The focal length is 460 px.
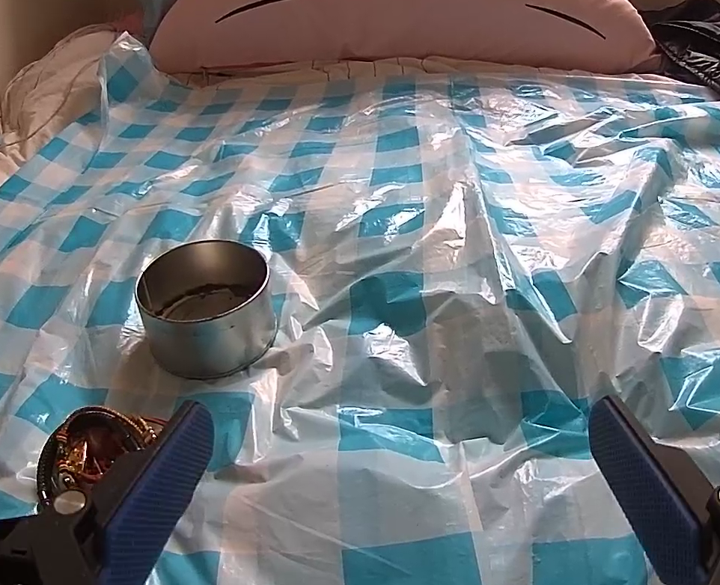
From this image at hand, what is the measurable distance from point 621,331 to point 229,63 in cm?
93.5

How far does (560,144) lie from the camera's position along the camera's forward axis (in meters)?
0.56

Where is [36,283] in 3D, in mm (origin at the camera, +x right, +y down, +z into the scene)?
(-326, -5, 379)

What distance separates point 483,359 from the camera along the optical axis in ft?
0.88

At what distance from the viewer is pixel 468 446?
0.775 feet

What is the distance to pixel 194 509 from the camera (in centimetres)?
20.8

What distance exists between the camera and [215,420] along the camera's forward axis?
0.26 m

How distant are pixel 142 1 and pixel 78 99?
371 mm

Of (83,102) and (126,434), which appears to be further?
(83,102)

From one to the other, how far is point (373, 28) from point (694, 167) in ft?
2.17

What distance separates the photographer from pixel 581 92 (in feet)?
2.27

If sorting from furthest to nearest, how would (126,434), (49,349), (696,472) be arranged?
(49,349)
(126,434)
(696,472)

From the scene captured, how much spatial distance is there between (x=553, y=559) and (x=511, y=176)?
0.40 m

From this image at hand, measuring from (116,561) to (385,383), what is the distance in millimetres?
229

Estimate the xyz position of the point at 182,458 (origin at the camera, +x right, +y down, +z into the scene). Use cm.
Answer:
(-4.1, 3.8, 9.7)

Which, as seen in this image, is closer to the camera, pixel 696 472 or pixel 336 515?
pixel 696 472

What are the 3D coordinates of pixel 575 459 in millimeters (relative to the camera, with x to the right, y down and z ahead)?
(114, 92, 218)

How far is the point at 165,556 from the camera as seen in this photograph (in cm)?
18.1

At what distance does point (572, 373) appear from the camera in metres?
0.26

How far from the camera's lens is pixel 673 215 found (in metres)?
0.38

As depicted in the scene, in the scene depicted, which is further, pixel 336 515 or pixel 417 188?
pixel 417 188

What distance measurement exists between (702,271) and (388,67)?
0.71 metres

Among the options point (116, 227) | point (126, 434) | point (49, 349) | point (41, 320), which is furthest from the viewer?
point (116, 227)
